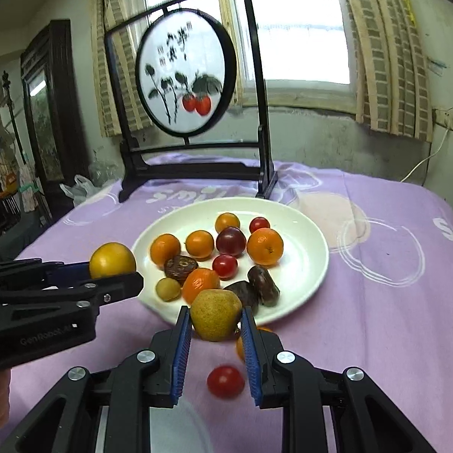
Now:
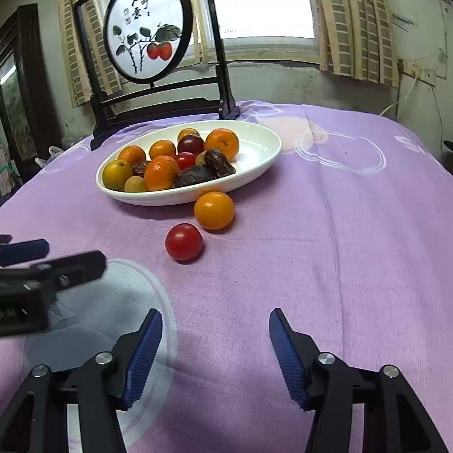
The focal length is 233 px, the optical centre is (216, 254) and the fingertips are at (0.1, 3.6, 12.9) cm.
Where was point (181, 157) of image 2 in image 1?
[222, 261]
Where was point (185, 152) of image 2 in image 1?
[226, 252]
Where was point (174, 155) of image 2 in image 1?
[213, 253]
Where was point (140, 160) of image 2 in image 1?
[175, 255]
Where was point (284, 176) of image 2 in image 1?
[326, 291]
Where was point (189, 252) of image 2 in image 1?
[230, 394]
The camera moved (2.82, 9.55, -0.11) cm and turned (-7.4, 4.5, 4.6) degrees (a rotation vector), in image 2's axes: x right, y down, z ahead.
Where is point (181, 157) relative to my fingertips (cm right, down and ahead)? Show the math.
Match in image 1: (222, 261)
Lens distortion: too large to triangulate
Estimated depth ≈ 27.2 cm
Right of the camera ≈ -4.3 cm
Down from the camera ≈ -12.3 cm
From the fingertips = (right, down, depth) - fingertips = (-4.3, -12.3, 27.2) - (0.1, 3.6, 12.9) = (-4.4, -15.9, 14.3) cm
Between the fingers? no
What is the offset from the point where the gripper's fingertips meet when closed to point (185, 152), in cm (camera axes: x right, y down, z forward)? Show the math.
Match in image 1: (226, 252)
Lens distortion: too large to triangulate
Estimated depth ≈ 29.6 cm
Right of the camera ≈ -4.2 cm
Down from the camera ≈ -14.1 cm
From the fingertips = (right, down, depth) - fingertips = (-4.2, -14.1, 29.6) - (0.1, 3.6, 12.9) = (-4.3, -17.7, 16.7) cm
Between the fingers? no
